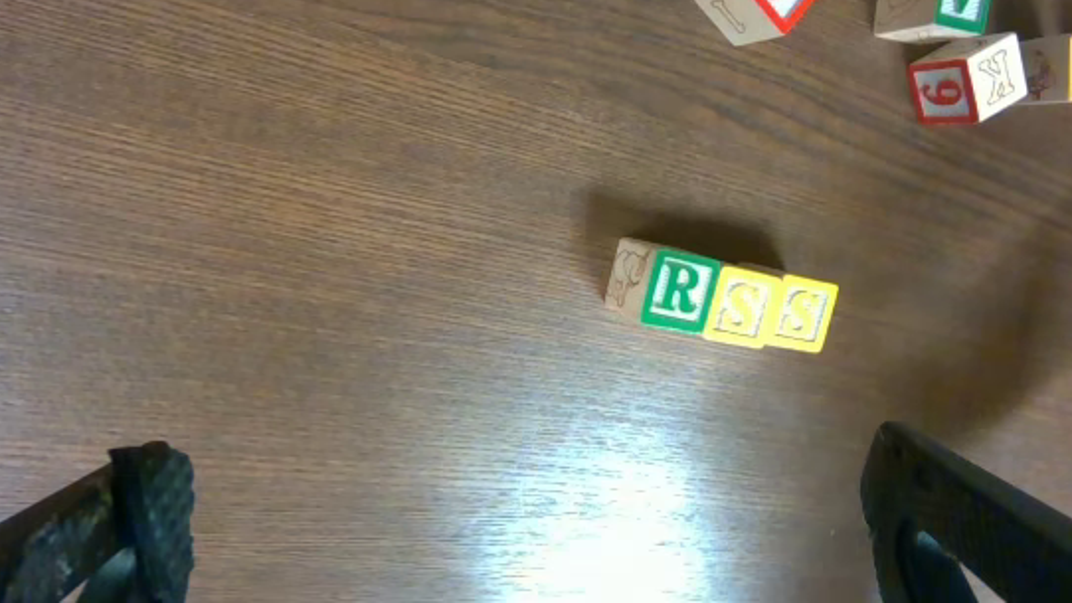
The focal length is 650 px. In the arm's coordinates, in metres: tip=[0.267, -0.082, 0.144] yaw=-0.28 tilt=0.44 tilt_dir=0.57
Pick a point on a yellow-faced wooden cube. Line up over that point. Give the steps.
Yellow-faced wooden cube: at (740, 313)
Where the gripper would land: (381, 284)
Gap right in the image ≈ 0.139 m
Gap up in the image ≈ -0.013 m
Image right, in the arm's axes = (cos(yaw), sin(yaw)) = (cos(-0.28), sin(-0.28)) = (0.961, -0.276)
Image up, in the arm's axes = (-sin(yaw), cos(yaw)) = (0.276, 0.961)
Move = gap right × image right + gap up × image up = 0.139 × (0.961, -0.276) + (-0.013) × (0.276, 0.961) = (0.130, -0.051) m
Target = tip + move = (0.267, -0.082) + (0.130, -0.051) = (0.397, -0.133) m
Length of the move = √(0.130² + (-0.051)²) = 0.140 m
Lined up before moving (within 0.02 m)? 0.140 ≥ 0.02, so no
